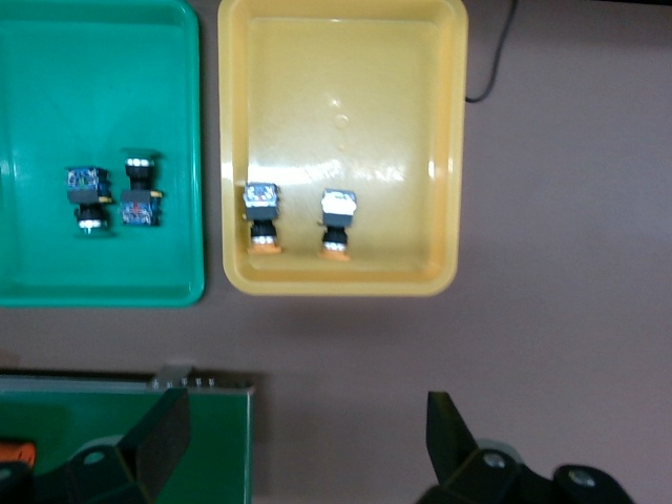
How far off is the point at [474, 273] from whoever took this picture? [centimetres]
49.7

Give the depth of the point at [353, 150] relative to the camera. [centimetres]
47.3

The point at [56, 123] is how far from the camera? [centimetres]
45.7

